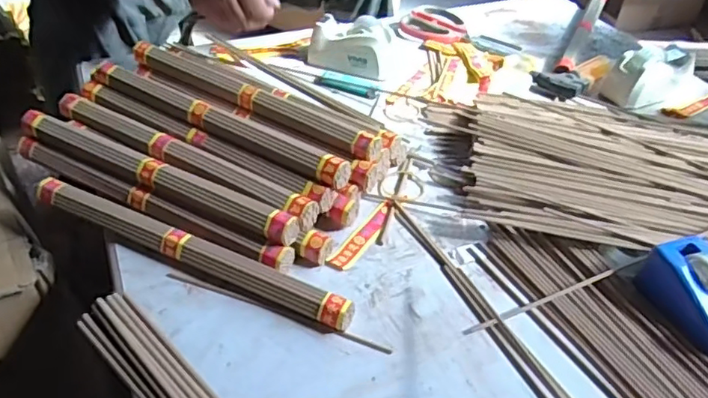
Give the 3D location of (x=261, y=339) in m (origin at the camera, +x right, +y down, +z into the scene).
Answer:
(-0.072, 0.110, 0.448)

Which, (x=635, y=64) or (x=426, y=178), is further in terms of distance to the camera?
(x=635, y=64)

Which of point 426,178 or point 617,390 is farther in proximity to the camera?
point 426,178

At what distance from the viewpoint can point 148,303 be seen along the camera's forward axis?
0.469 metres

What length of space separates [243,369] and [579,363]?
25.9 cm

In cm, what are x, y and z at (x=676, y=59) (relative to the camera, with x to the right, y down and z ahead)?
(41.2, -17.8, 73.5)

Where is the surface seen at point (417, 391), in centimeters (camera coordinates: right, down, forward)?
(4.6, 14.1, 42.1)

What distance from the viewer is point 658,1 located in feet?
5.863

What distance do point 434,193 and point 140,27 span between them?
546mm

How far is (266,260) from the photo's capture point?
48.5 cm

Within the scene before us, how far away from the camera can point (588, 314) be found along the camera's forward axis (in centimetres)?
47.7

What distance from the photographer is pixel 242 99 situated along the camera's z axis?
23.57 inches

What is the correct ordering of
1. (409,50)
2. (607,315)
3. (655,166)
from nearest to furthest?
(607,315)
(655,166)
(409,50)

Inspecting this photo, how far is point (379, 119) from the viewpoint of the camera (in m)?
0.687

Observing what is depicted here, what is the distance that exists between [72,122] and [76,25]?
10.65 inches

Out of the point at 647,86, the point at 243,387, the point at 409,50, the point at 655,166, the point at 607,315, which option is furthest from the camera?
the point at 409,50

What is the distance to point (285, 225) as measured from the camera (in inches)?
18.93

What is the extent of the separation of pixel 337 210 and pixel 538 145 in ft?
0.760

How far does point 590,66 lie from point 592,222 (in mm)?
346

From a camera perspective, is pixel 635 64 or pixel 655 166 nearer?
pixel 655 166

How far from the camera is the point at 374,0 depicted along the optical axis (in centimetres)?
110.6

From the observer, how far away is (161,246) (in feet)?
1.609

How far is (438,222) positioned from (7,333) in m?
0.428
